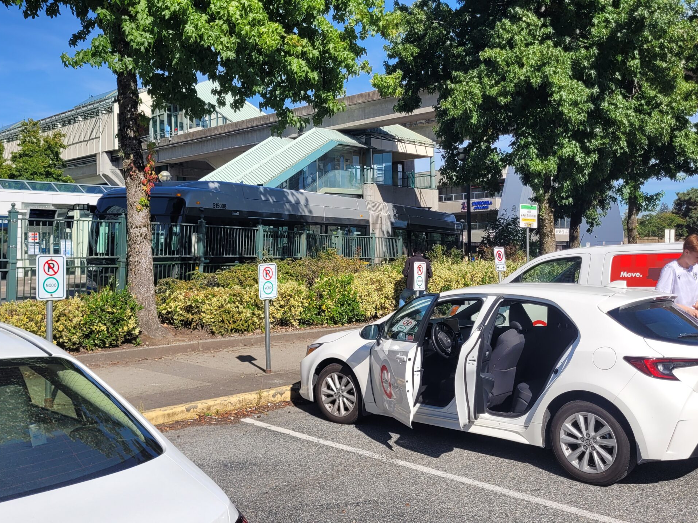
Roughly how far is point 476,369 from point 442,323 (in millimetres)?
672

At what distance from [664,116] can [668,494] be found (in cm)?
1676

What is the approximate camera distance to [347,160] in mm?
35010

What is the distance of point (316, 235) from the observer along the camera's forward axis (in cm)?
1781

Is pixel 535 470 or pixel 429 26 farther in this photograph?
pixel 429 26

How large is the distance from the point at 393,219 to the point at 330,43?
43.1 feet

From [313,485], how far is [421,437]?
1692mm

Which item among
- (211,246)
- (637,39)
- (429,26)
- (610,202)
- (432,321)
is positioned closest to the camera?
(432,321)

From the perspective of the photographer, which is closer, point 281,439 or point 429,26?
point 281,439

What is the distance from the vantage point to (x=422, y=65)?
21353mm

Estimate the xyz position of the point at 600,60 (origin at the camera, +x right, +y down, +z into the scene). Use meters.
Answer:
(7.03, -5.63, 18.11)

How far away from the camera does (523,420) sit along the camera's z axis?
531 cm

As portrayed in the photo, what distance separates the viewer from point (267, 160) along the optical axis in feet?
99.0

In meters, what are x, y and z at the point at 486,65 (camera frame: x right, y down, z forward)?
(4.01, -5.73, 18.75)

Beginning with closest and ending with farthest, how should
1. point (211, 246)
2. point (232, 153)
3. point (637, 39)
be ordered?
point (211, 246)
point (637, 39)
point (232, 153)

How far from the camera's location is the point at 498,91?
17677 millimetres

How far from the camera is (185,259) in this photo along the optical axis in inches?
550

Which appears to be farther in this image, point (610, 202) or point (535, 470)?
point (610, 202)

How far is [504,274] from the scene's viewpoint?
19175 mm

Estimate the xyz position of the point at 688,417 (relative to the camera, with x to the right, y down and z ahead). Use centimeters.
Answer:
(241, 111, 461)

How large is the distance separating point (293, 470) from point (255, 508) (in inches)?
33.3

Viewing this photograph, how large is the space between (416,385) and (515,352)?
37.3 inches

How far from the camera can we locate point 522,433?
529cm
